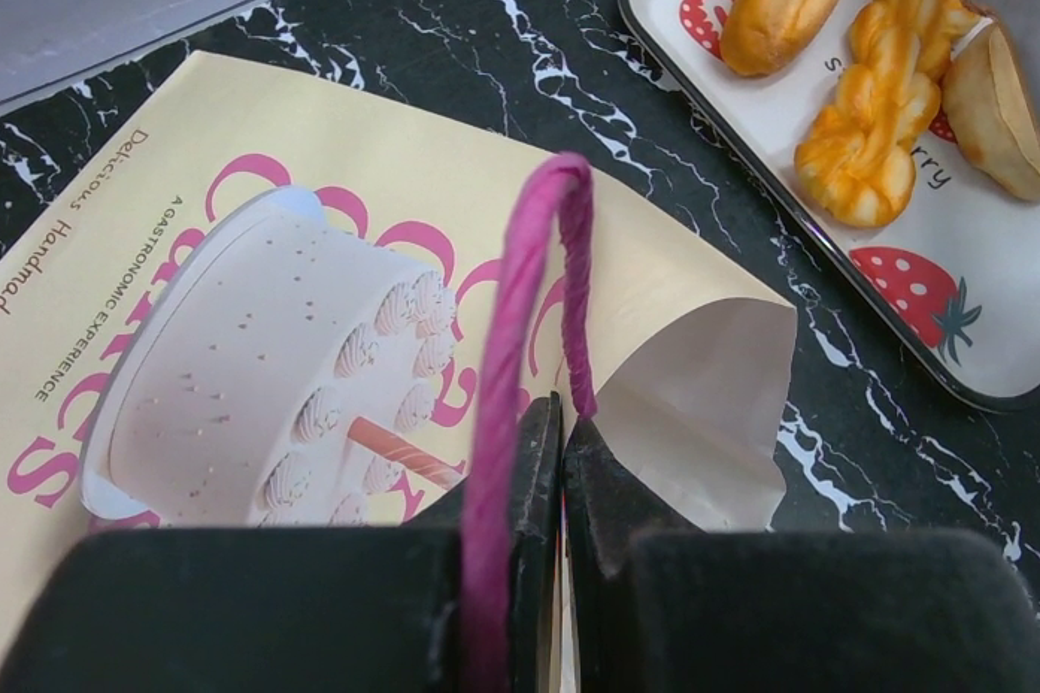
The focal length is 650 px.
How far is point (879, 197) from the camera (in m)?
0.358
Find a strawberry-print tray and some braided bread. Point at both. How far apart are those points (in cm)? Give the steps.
Strawberry-print tray: pixel (964, 275), depth ~ 37.8 cm
Braided bread: pixel (855, 163), depth ~ 36.5 cm
Offset across the image ~ 9.4 cm
Depth offset = 37.8 - 36.5 = 1.3 cm
Straight-line distance = sqrt(offset across the image**2 + depth offset**2) = sqrt(9.4**2 + 1.3**2) = 9.5 cm
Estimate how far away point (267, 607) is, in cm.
3.2
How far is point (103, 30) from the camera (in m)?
0.369
